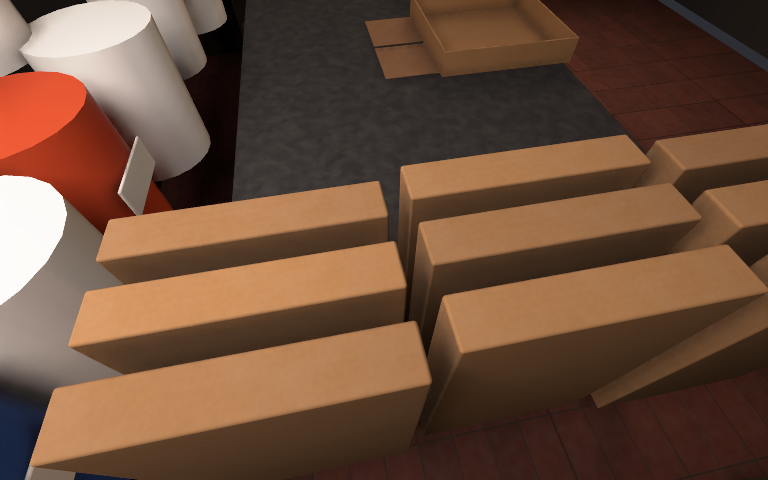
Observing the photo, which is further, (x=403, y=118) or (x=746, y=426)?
(x=746, y=426)

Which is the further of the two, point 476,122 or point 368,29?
point 368,29

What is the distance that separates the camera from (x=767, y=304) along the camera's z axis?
1.293ft

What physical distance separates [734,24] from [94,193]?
462.3 cm

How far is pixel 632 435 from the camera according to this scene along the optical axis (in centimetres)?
135.9

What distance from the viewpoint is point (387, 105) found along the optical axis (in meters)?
1.33

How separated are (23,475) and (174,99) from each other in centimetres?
88.7

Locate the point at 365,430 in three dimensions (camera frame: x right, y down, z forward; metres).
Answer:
(-0.021, 0.221, 0.425)

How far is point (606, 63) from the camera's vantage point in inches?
114.57

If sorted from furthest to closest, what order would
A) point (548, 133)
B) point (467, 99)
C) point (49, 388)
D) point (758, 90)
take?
point (758, 90)
point (467, 99)
point (548, 133)
point (49, 388)

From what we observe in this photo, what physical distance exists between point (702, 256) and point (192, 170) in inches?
95.03

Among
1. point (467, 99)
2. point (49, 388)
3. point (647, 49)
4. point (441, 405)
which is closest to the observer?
point (441, 405)

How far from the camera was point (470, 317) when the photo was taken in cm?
34.6

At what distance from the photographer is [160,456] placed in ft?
1.09

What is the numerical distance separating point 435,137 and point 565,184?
79.7cm

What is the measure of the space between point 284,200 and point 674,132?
2.89 m

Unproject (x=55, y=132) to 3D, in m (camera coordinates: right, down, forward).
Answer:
(-0.579, -0.190, 0.646)

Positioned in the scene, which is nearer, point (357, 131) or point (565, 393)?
point (565, 393)

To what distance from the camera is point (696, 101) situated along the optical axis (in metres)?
2.60

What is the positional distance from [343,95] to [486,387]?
1.20 metres

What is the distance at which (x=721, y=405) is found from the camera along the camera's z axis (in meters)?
1.42

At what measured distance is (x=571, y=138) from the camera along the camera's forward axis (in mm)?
1210

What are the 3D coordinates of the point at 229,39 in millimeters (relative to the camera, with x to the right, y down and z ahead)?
(-1258, -1632, 2983)
